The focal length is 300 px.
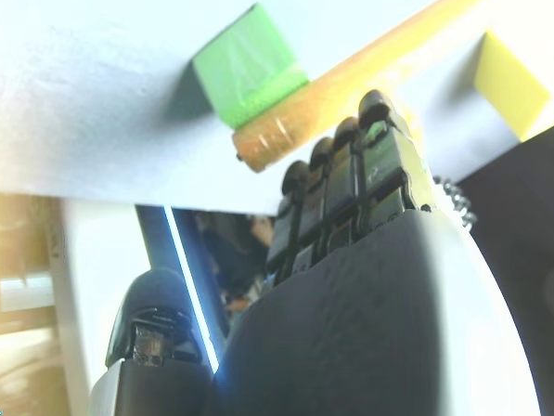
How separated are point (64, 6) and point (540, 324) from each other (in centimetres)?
97.8

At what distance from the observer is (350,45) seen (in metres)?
0.244

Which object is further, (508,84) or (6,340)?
(6,340)

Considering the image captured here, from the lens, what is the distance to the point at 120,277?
1.767 ft

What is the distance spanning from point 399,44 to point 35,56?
190mm

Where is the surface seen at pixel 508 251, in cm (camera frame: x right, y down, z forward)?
(61.1, 11.3, 75.8)

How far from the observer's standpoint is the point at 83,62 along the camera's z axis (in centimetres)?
18.0

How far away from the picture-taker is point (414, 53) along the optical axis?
157 mm

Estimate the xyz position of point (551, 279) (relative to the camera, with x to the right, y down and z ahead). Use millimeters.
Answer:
(655, 171, 671)

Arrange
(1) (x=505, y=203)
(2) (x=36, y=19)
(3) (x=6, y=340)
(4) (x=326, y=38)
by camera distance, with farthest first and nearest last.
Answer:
(1) (x=505, y=203)
(3) (x=6, y=340)
(4) (x=326, y=38)
(2) (x=36, y=19)

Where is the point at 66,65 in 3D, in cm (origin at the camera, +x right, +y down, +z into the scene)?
(-11.6, -7.9, 17.8)

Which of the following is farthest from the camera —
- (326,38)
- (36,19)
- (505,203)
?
(505,203)

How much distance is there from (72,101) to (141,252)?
16.61 inches

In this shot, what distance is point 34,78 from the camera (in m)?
0.177

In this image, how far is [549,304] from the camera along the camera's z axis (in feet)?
2.184

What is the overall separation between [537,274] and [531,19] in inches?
26.53

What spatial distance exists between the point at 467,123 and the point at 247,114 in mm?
452

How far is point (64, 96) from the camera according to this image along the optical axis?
0.632ft

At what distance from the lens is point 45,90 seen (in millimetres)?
185

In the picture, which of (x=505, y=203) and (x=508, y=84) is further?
(x=505, y=203)

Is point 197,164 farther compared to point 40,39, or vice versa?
point 197,164

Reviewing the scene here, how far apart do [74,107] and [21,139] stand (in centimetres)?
4.2

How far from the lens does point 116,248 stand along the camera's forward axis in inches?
22.21
